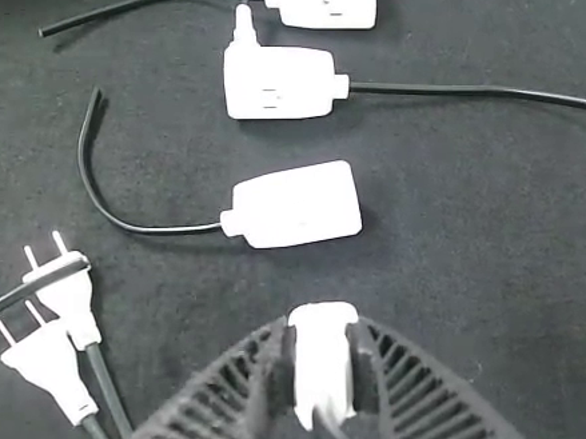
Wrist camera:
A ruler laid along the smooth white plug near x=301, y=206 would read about 56 mm.
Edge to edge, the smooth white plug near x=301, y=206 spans 30 mm.
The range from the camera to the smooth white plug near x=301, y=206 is 236 mm.
